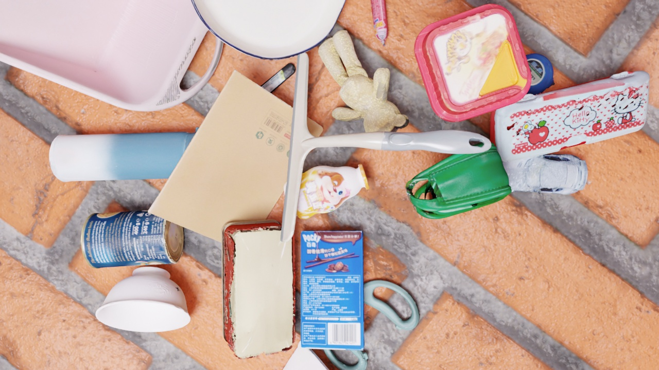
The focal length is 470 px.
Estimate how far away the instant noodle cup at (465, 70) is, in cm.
57.7
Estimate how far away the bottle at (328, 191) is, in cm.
62.5
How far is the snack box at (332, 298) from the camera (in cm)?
64.0
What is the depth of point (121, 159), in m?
0.598
